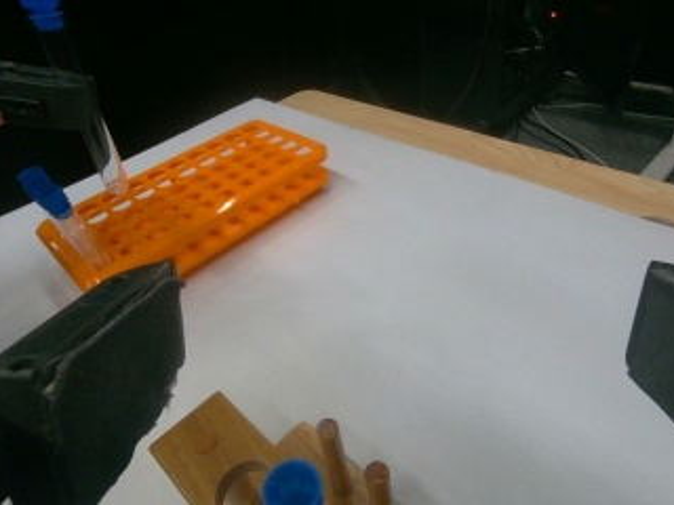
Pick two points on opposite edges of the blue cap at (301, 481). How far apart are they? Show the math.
True size ~ 1.5 cm
Endpoints: (266, 481), (321, 481)
Size in pixels = 321 - 266 = 55 px
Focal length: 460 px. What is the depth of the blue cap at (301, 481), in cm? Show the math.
Depth = focal length * true size / size in pixels = 460 * 1.5 / 55 = 12.5 cm
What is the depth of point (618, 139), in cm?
167.6
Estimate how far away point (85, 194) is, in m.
0.519
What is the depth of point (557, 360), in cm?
28.8
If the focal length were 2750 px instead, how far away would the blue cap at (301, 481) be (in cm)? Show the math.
Depth = focal length * true size / size in pixels = 2750 * 1.5 / 55 = 75.0 cm
